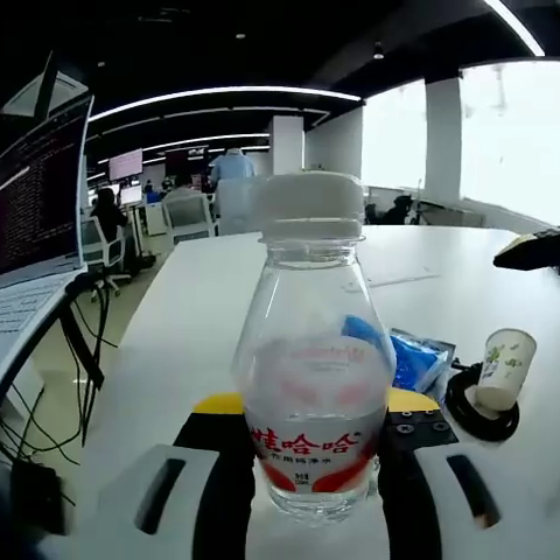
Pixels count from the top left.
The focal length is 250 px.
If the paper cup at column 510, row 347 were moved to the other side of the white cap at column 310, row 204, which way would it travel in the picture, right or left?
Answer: left
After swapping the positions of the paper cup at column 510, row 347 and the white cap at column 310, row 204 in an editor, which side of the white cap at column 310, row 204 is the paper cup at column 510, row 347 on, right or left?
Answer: left
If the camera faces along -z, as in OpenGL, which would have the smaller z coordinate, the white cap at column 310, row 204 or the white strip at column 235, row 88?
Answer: the white strip
